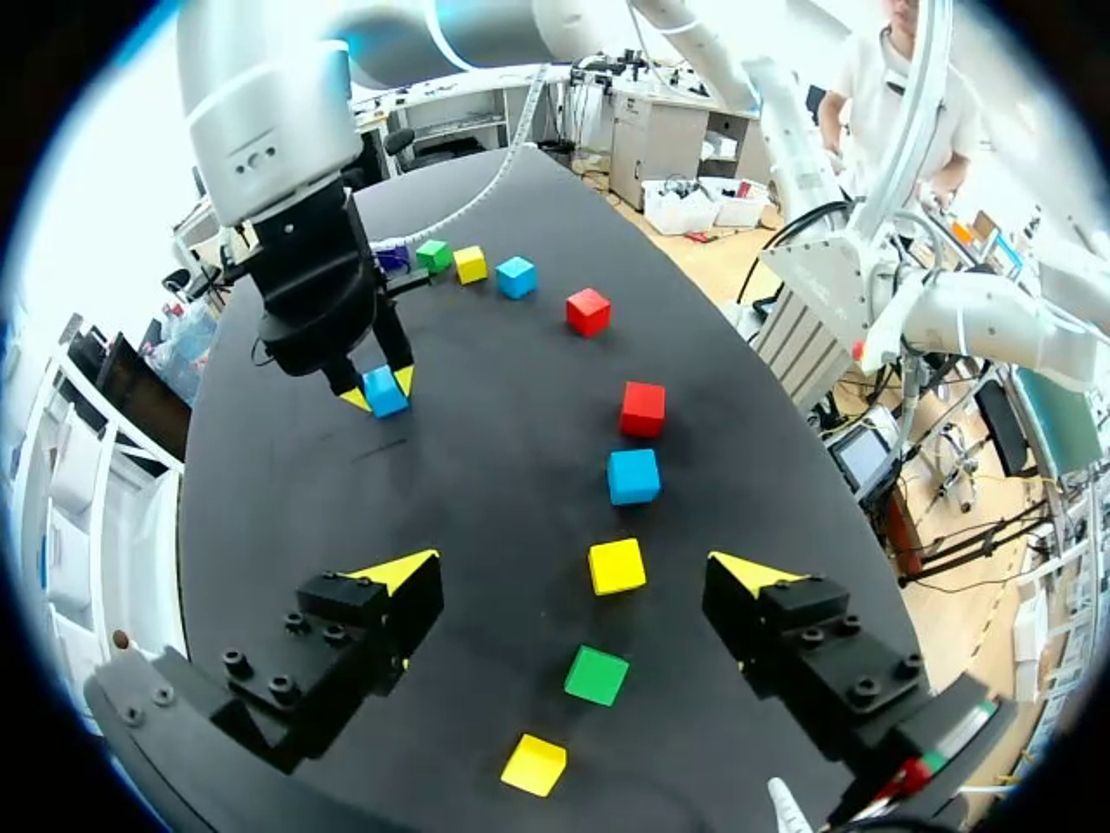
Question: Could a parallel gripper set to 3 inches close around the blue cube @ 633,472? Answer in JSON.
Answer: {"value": true}

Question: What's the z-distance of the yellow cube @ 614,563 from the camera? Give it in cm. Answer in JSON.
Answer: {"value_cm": 21.4}

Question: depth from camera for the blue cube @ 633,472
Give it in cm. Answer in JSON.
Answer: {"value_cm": 24.4}

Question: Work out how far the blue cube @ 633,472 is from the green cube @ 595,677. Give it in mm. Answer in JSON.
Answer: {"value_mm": 137}

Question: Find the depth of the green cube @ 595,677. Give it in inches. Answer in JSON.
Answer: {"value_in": 7.0}

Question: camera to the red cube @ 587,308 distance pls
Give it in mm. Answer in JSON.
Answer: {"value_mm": 323}

